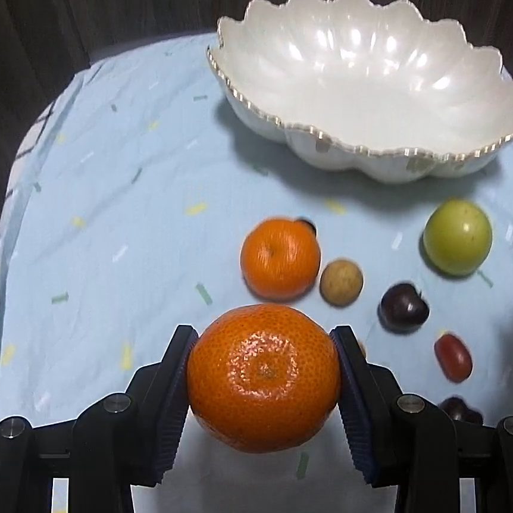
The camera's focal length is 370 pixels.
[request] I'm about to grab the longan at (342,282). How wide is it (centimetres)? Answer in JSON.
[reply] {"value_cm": 2.6}
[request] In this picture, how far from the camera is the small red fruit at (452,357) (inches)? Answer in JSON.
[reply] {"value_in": 7.3}
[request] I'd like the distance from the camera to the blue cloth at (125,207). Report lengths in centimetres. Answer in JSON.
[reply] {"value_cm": 26.2}
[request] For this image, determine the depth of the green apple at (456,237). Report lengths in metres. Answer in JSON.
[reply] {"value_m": 0.204}
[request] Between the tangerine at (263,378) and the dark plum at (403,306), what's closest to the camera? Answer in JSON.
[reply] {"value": "tangerine"}
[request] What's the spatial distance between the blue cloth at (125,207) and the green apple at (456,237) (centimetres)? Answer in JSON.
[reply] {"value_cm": 23.1}
